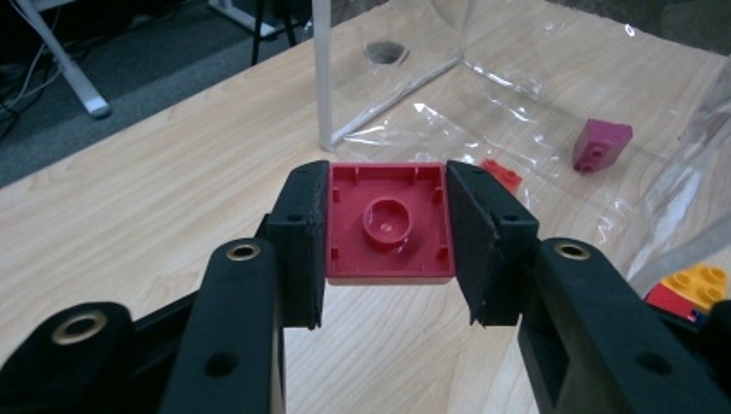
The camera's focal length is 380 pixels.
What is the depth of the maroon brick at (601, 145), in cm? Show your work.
True span ≈ 3.9 cm
Opposite edges: (597, 171), (606, 122)
Span in pixels = √((606 - 597)² + (171 - 122)²) = 50 px
Depth = focal length × true span / span in pixels = 380 × 3.9 / 50 = 29.6 cm
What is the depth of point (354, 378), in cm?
21.2
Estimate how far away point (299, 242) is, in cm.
7.9
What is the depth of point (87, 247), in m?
0.27
